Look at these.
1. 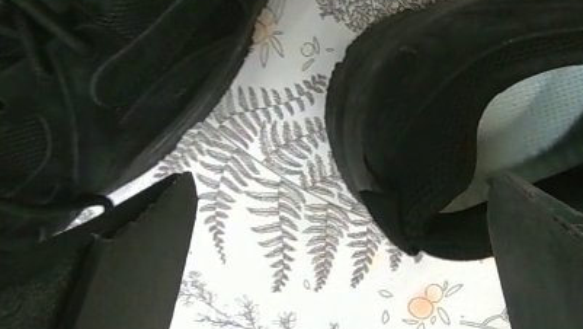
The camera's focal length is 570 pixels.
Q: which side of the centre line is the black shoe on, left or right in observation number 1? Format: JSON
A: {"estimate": "left"}
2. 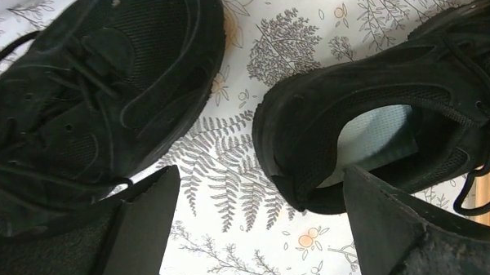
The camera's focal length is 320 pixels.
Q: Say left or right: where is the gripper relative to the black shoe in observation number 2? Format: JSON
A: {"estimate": "right"}
